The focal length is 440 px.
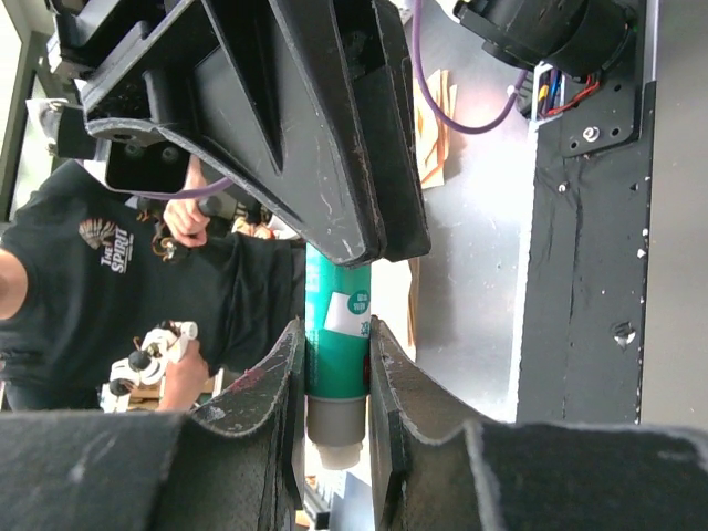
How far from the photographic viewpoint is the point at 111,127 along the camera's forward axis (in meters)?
0.145

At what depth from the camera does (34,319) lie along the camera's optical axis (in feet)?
2.574

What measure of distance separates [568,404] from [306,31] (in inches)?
15.33

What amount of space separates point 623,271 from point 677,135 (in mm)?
112

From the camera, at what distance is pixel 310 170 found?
0.350ft

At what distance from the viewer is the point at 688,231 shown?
1.038ft

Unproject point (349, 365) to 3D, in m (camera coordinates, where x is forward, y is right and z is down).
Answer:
(0.121, -0.001, 0.027)

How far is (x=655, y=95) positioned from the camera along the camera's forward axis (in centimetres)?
35.2

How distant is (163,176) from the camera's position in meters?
0.214

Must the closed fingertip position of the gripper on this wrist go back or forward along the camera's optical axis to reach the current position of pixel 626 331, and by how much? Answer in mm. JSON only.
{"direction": "forward", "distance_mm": 197}

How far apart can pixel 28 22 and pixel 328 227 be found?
3633 mm

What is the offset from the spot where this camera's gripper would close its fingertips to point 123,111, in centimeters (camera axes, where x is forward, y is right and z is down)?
(0.0, -7.6, -7.5)

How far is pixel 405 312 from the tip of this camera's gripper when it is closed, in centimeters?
42.4

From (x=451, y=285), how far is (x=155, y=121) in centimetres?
45.7

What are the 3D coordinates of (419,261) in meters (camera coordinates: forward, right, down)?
(0.611, 0.093, -0.011)

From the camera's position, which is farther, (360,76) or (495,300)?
(495,300)

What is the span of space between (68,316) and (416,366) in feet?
2.907

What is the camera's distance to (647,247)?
1.121ft

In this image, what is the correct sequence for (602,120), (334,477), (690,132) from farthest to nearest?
1. (334,477)
2. (602,120)
3. (690,132)

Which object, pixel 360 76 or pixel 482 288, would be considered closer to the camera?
pixel 360 76

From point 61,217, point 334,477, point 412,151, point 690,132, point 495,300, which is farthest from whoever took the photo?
point 61,217

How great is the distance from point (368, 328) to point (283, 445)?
4.8cm

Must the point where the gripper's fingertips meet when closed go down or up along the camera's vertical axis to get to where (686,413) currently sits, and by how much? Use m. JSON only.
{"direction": "down", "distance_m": 0.082}

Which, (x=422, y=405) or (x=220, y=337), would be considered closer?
(x=422, y=405)

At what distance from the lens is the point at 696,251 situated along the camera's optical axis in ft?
1.018

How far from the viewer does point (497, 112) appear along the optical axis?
1.690 ft

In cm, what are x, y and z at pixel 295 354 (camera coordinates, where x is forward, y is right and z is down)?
(11.5, -1.5, 2.3)
